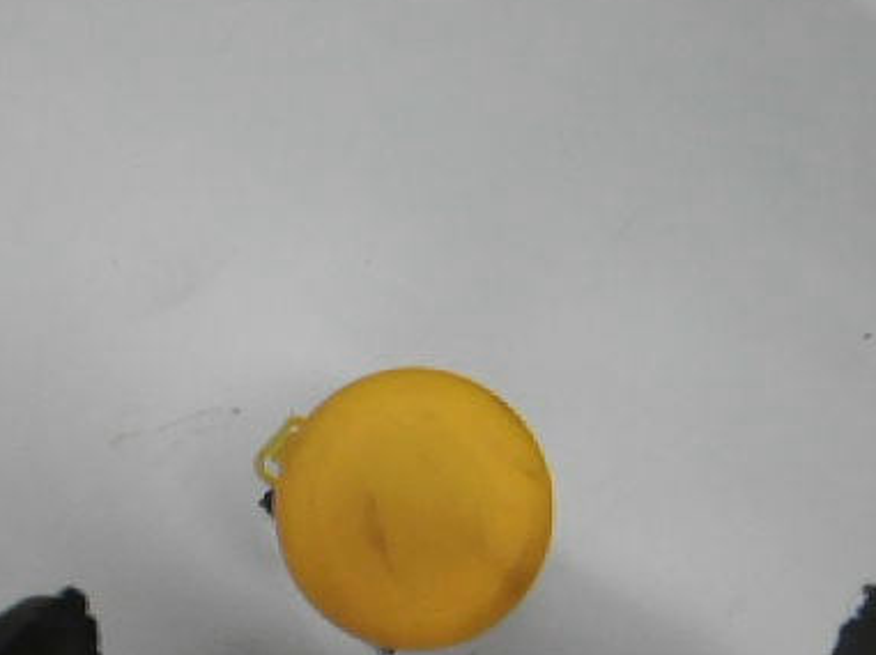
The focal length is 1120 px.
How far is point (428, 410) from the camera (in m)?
0.156
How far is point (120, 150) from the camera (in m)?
0.232
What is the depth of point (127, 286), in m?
0.227
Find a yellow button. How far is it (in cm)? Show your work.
Location: (417, 506)
Opposite edges: (294, 582), (537, 436)
Size in the image = √((537 − 294)² + (582 − 436)²) = 283 px
Actual size ≈ 3.9 cm
Distance from the camera = focal length × actual size / size in the image = 1120 × 3.9 / 283 = 15.4 cm
